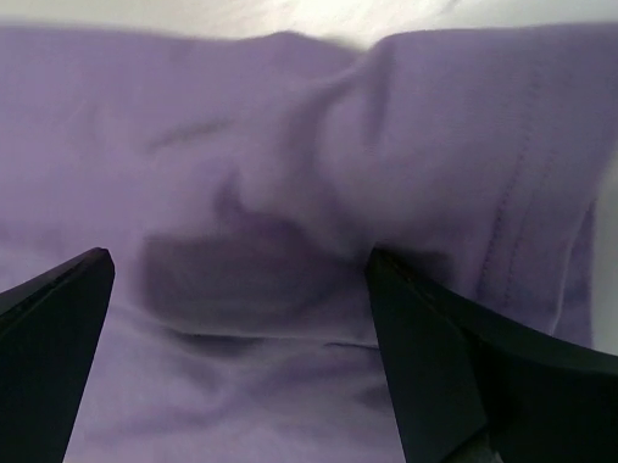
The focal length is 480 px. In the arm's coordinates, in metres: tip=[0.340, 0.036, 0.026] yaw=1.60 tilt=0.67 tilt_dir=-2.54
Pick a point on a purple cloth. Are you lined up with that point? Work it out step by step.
Purple cloth: at (239, 171)
Spot straight below the gripper: (251, 250)
Offset right in the image ≈ -0.003 m
Offset up in the image ≈ 0.026 m
Image right, in the arm's axes = (cos(yaw), sin(yaw)) = (cos(1.60), sin(1.60)) = (-0.029, 1.000)
Image up, in the arm's axes = (-sin(yaw), cos(yaw)) = (-1.000, -0.029)
Move = offset right · image right + offset up · image up = -0.003 · (-0.029, 1.000) + 0.026 · (-1.000, -0.029) = (-0.026, -0.004) m
New position = tip + move = (0.340, 0.036) + (-0.026, -0.004) = (0.314, 0.032) m
Length of the move = √((-0.026)² + (-0.004)²) = 0.026 m
Lined up (within 0.02 m)? 0.026 ≥ 0.02, so no
